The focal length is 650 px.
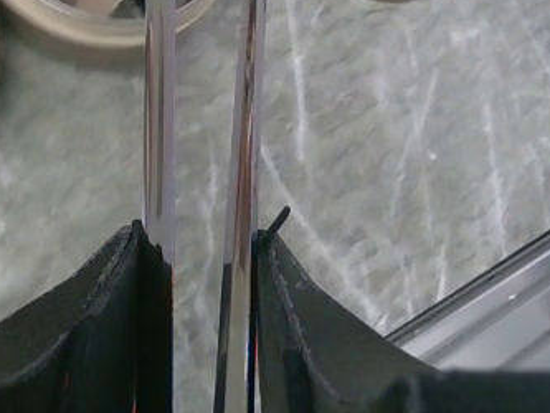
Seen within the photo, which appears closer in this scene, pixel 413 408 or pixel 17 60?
pixel 413 408

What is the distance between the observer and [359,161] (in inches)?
14.03

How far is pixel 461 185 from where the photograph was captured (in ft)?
1.258

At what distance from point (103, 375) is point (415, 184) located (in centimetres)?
30.2

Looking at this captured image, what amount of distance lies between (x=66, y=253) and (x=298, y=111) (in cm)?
14.0

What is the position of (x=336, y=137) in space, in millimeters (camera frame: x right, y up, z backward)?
(33, 37, -352)

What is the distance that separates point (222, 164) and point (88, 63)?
8.2 centimetres

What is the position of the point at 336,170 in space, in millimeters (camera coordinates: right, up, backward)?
(32, 19, -350)

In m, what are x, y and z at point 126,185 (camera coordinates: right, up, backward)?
(-0.071, 0.010, -0.303)

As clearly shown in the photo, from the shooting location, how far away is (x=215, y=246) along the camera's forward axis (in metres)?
0.319

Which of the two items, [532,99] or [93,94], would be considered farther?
[532,99]

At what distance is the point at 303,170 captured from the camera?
1.122ft

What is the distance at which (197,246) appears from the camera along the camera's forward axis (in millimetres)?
314

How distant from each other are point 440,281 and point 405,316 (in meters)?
0.030

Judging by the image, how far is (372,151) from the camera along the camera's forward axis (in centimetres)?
36.1

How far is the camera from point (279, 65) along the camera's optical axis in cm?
34.2

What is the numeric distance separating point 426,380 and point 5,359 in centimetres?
5.6

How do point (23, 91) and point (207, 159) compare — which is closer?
point (23, 91)

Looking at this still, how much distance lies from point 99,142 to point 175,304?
85 millimetres

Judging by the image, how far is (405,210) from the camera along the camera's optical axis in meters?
0.366

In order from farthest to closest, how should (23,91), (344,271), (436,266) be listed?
(436,266), (344,271), (23,91)

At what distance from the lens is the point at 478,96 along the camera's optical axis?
1.298 ft

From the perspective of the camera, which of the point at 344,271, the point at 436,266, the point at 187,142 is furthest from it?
the point at 436,266
